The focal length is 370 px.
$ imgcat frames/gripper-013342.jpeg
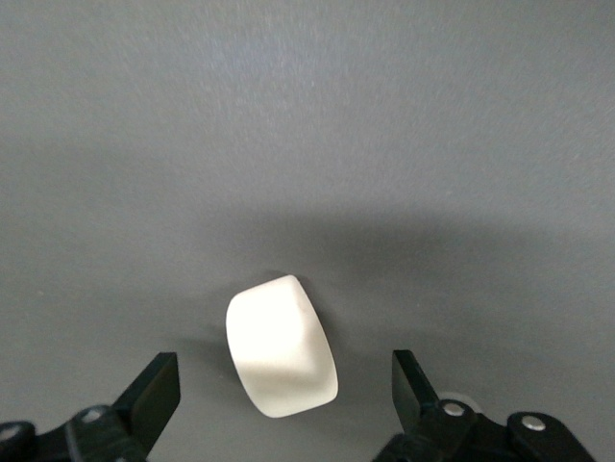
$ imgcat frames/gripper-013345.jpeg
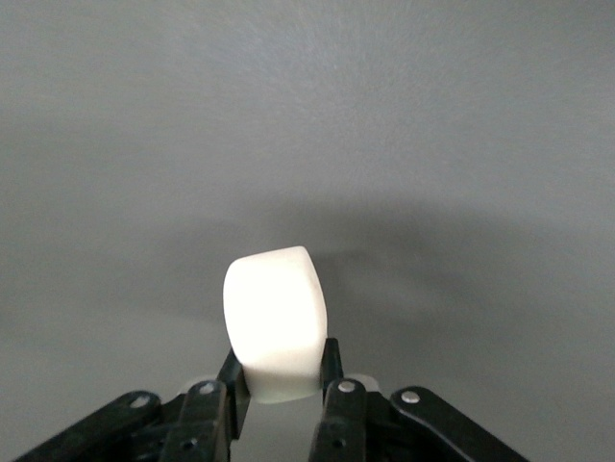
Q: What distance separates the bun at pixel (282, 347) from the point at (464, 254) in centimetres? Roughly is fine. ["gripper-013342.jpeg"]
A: 9 cm.
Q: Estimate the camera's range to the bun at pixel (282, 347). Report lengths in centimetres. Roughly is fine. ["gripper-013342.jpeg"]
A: 15 cm.
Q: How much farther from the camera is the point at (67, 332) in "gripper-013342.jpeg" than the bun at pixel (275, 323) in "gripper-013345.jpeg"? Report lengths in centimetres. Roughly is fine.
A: 7 cm.
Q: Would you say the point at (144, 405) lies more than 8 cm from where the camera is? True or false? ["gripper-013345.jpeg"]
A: True.
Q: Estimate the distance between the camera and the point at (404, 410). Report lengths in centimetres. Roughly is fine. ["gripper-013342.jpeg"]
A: 13 cm.
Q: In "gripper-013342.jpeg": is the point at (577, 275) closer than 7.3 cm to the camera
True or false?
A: False.
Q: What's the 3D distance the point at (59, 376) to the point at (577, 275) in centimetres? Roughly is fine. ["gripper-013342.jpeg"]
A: 27 cm.
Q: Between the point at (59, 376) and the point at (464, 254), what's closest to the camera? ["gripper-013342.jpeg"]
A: The point at (464, 254).
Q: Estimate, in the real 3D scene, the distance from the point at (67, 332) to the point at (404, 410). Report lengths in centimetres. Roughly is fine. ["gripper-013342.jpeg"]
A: 18 cm.
